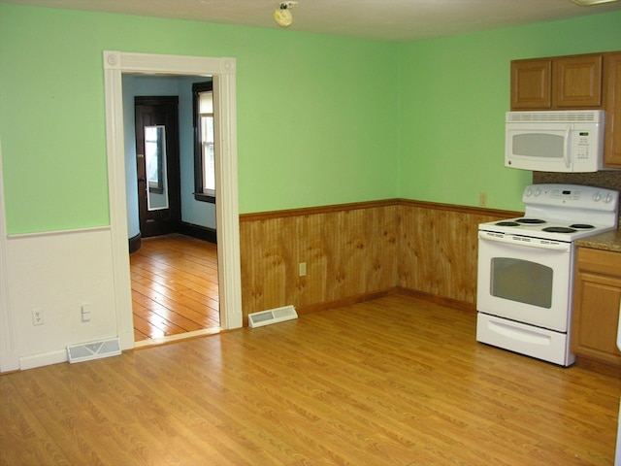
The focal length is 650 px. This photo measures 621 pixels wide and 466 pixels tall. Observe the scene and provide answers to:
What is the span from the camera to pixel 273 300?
5375 millimetres

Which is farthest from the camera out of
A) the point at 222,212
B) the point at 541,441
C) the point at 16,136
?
the point at 222,212

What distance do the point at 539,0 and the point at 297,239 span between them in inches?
101

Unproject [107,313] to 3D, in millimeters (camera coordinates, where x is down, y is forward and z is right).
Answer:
(561, 4547, -1425)

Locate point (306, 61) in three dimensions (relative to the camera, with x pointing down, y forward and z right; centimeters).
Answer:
(-141, 532, -4)

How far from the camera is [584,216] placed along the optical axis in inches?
182

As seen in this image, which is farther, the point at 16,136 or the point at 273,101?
the point at 273,101

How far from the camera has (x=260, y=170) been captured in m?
5.17

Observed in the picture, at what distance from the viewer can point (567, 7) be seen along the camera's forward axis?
4.23 m

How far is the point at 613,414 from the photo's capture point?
3.59 m

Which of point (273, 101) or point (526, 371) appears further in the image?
point (273, 101)

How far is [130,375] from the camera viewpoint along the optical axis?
4.19 metres

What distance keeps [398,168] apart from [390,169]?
10 cm

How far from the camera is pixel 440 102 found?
18.7ft

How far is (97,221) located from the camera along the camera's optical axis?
445cm

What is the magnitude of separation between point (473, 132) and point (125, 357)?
330cm

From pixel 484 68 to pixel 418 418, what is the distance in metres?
3.07

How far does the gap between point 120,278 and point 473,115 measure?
313cm

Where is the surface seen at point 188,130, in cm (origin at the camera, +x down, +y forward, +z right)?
(-141, 894, -168)

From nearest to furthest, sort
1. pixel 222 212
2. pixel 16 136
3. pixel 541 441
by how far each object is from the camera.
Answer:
1. pixel 541 441
2. pixel 16 136
3. pixel 222 212

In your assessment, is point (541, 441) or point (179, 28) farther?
point (179, 28)

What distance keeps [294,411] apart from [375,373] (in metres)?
0.76

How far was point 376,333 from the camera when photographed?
198 inches
